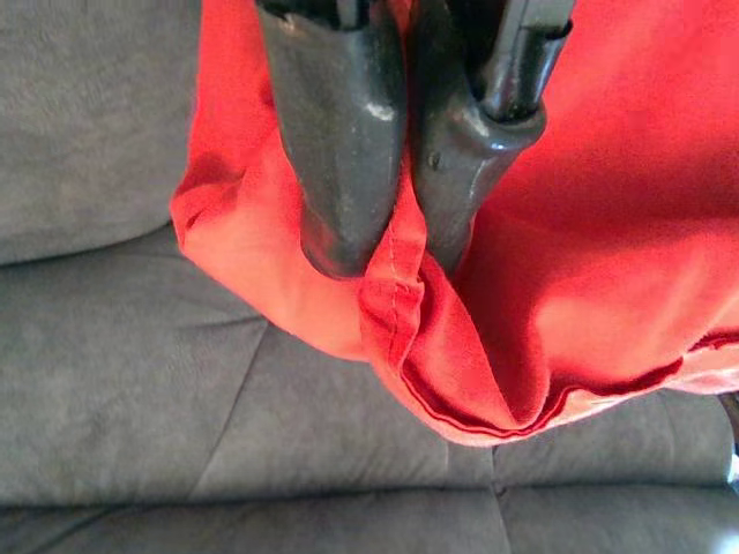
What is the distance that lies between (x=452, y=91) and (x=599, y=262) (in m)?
0.05

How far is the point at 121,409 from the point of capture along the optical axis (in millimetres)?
397

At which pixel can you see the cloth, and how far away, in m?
[397, 299], 0.067 m

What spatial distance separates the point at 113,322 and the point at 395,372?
1.352 ft

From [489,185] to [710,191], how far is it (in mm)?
74

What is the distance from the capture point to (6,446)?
35.6cm

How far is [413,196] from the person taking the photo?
6.4 cm

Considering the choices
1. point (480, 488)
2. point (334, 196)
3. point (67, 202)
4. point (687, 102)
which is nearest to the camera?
point (334, 196)

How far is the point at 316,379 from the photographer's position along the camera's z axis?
51.1cm

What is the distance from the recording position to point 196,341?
444 mm

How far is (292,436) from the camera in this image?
485mm

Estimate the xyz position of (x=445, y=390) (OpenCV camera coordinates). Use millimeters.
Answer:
(11, 18, 71)

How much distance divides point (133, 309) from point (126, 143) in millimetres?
157

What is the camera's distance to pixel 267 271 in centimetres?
10.9

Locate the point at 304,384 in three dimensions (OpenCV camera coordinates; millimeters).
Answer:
(-75, 121, 502)

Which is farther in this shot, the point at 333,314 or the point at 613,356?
the point at 333,314

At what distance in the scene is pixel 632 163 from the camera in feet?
0.34

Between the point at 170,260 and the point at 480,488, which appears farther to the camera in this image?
the point at 480,488
